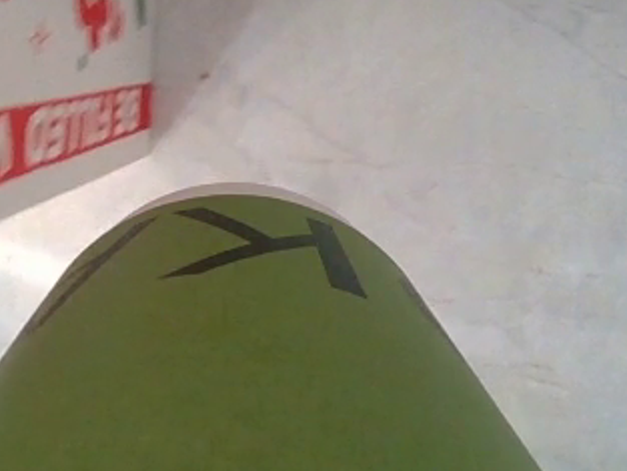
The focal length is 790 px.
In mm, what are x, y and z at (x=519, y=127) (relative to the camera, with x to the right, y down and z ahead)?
(82, -43, 332)

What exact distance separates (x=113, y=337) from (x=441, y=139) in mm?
272

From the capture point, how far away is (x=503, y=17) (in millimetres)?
324

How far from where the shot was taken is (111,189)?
350mm

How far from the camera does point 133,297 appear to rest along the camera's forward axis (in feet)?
0.275

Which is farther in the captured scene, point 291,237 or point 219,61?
point 219,61

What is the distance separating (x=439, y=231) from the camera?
343 mm

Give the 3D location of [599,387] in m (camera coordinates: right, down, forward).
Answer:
(0.120, 0.065, 0.351)

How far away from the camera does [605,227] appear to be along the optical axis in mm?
338

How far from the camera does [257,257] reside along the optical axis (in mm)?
91

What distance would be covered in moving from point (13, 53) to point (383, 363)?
159mm

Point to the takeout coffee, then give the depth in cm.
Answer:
(229,443), 6.1 cm

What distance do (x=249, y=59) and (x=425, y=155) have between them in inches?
3.30

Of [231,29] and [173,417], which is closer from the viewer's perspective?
[173,417]

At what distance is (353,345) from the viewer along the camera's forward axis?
0.259 ft

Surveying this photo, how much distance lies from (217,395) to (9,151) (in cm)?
15.8

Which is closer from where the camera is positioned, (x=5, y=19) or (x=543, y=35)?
(x=5, y=19)

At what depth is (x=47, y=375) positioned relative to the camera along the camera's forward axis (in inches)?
2.91
